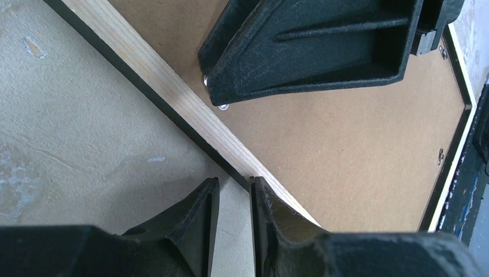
Is the brown board seen at (347,143) less than 9.8 inches from the gripper's fingertips? Format: JSON
Answer: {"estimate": true}
